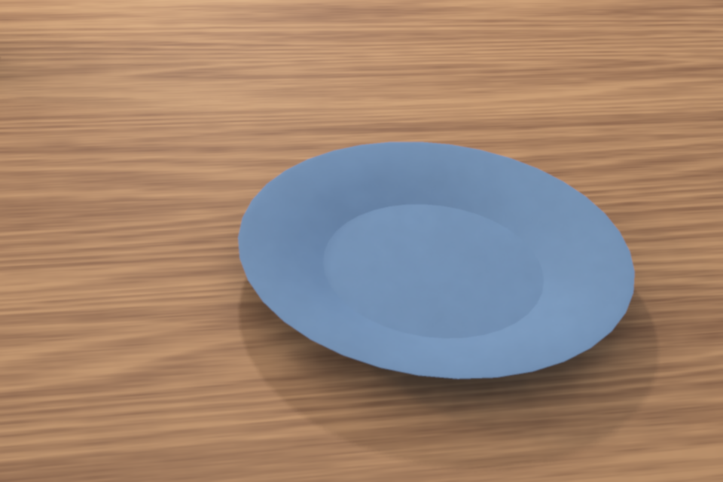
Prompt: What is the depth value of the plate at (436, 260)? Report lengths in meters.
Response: 0.568 m

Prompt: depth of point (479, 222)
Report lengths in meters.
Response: 0.596 m

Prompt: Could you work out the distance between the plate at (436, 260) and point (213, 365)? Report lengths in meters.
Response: 0.124 m

